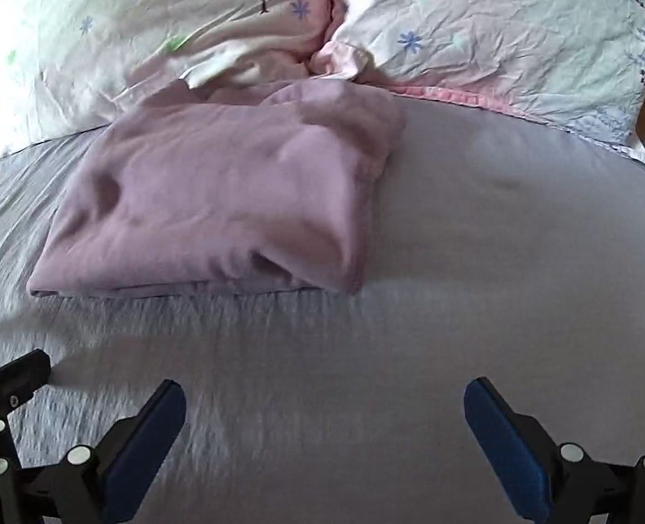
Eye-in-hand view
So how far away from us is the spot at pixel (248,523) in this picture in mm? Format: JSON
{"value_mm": 88}
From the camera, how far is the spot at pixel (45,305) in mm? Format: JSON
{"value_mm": 147}
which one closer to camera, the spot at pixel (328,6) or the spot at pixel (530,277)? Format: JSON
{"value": "spot at pixel (530,277)"}
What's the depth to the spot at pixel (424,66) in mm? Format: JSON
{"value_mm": 308}
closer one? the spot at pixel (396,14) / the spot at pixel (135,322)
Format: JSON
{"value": "spot at pixel (135,322)"}
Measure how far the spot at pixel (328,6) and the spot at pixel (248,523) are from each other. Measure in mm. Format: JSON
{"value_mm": 439}
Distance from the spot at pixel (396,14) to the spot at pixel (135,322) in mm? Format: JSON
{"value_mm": 344}
